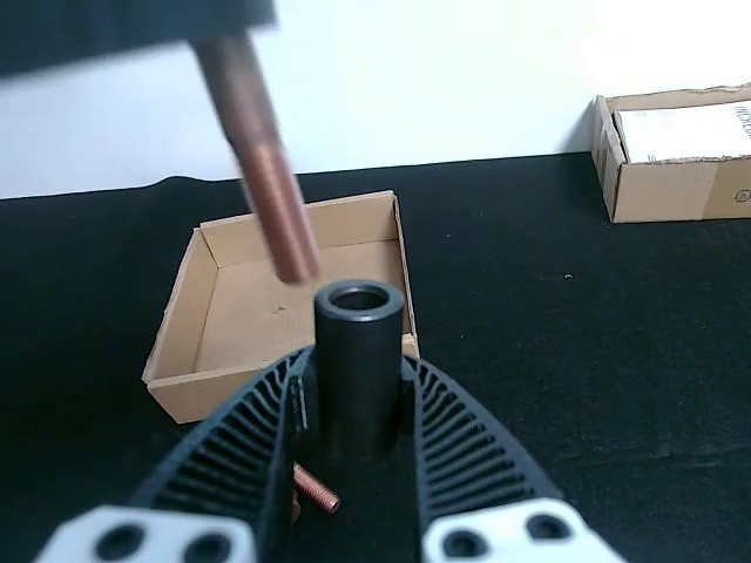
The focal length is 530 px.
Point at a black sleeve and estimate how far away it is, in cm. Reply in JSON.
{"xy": [358, 334], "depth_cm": 10.9}
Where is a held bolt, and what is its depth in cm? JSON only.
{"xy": [268, 176], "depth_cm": 9.2}
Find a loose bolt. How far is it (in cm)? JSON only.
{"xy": [317, 488], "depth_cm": 27.7}
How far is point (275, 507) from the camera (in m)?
0.086
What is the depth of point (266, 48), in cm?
43.7
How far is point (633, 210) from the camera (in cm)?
38.0
